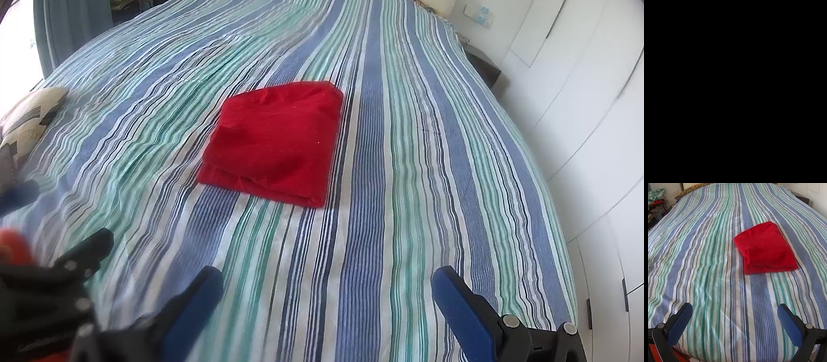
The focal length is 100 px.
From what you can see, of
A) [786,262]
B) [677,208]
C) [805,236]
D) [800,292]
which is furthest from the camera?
[677,208]

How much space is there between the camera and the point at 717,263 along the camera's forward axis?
36.2 centimetres

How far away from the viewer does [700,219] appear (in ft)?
2.080

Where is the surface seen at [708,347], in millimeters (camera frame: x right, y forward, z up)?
(-70, 196, -187)

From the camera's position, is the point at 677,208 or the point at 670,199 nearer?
the point at 677,208

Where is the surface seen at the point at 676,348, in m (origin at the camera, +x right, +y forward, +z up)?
(-0.169, 0.187, -0.215)

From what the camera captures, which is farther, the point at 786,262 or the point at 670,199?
the point at 670,199

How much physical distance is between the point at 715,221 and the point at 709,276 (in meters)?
0.418

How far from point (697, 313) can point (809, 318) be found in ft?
1.035

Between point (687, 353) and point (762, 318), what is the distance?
22.5 cm

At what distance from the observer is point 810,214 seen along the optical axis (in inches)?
22.73

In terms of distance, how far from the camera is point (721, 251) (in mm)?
398

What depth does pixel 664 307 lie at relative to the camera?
264mm

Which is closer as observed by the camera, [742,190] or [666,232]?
[666,232]

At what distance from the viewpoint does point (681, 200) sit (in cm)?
107.7

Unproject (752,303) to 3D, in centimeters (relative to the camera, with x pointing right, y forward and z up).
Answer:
(4.2, 26.4, -8.2)

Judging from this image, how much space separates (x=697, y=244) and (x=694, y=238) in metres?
0.058

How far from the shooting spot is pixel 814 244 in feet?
1.254

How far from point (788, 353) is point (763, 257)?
0.280 meters

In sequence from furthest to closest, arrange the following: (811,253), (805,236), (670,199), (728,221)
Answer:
(670,199)
(728,221)
(805,236)
(811,253)

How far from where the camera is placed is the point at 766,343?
0.193m

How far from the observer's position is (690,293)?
298 mm

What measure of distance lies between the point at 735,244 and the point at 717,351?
1.234ft
